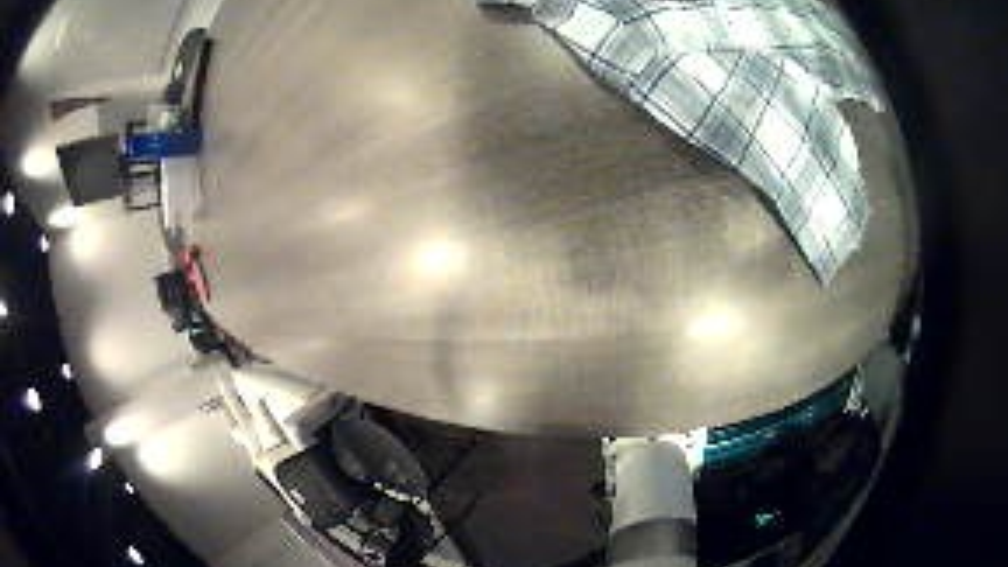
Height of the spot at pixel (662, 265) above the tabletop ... 0.000 m
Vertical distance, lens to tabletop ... 0.181 m
